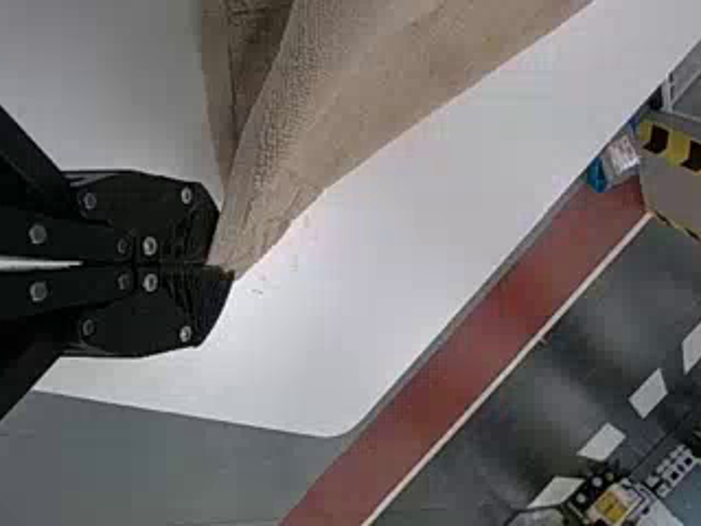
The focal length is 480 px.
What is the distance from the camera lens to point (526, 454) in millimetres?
4348

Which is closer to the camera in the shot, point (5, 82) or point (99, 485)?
point (5, 82)

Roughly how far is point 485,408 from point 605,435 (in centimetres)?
400.7

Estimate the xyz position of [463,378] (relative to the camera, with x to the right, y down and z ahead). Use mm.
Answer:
(636, 646, 2627)

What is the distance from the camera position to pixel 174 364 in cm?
39.9

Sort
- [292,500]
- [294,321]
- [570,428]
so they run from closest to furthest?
[294,321]
[292,500]
[570,428]

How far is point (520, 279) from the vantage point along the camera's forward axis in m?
2.335

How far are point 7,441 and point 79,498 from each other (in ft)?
1.253

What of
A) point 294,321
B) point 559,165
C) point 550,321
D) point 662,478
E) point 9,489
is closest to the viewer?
point 294,321

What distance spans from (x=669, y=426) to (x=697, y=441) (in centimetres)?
400.7

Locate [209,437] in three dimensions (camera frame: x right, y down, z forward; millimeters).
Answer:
(-501, 623, 1748)

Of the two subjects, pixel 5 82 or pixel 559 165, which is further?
pixel 559 165

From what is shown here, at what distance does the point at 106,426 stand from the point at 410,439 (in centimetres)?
170.6

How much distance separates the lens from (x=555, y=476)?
220.73 inches

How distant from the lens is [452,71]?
0.360m

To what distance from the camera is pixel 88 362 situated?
356 millimetres

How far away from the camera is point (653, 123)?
2.049 m

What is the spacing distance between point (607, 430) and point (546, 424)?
8.182ft

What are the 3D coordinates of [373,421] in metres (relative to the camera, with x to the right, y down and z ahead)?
(0.117, 0.785, 2.349)

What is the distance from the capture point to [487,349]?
258.5 cm

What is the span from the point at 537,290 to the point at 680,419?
30.394 ft

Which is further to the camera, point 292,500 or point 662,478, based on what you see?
point 662,478

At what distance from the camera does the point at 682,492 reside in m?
11.342
